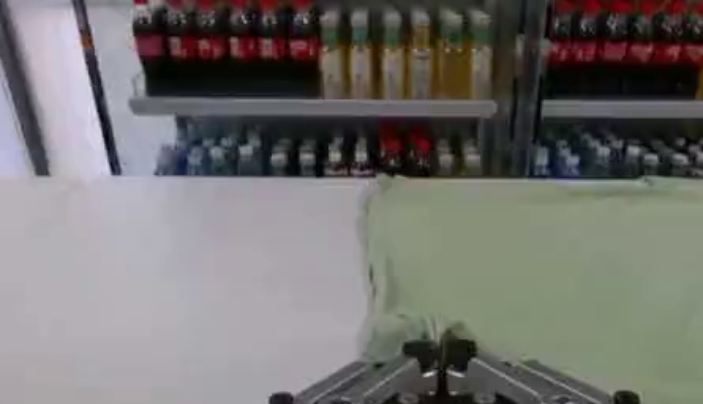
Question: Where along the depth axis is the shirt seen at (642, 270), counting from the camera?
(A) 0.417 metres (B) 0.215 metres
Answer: (A) 0.417 metres

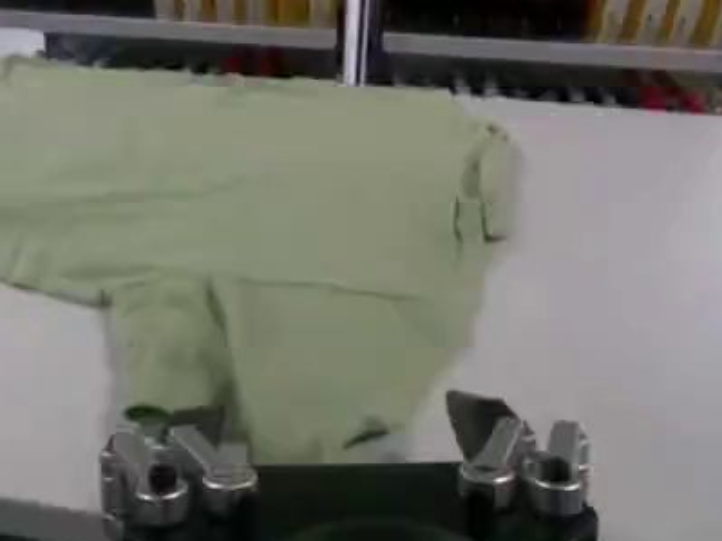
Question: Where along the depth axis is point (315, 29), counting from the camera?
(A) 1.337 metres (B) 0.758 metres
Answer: (A) 1.337 metres

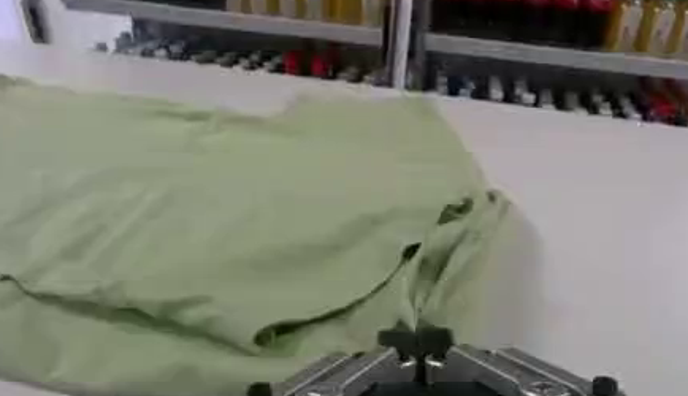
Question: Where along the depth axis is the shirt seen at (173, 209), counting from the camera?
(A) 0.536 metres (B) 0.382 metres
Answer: (B) 0.382 metres

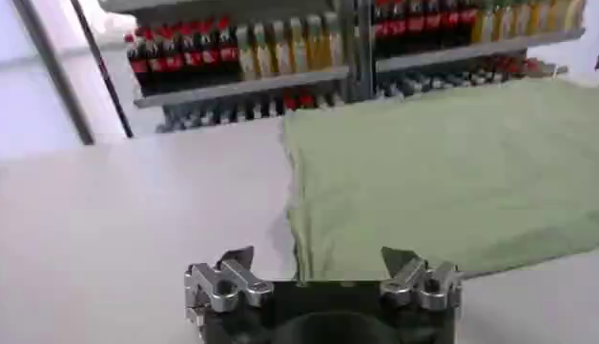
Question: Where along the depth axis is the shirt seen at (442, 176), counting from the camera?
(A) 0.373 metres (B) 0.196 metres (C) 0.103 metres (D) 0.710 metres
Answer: (A) 0.373 metres

